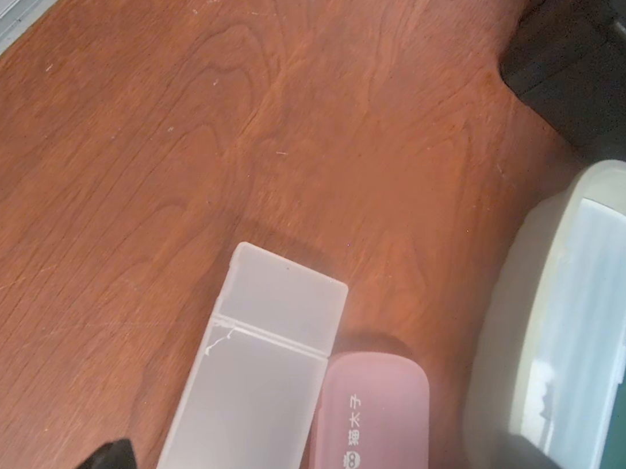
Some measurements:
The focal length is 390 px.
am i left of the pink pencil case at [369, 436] Yes
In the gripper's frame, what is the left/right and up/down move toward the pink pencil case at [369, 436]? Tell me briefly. Move 3.1 centimetres to the right and 12.1 centimetres down.
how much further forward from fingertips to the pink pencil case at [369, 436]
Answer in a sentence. Along the gripper's pointing direction, the pink pencil case at [369, 436] lies ahead of the fingertips by 9.5 centimetres.
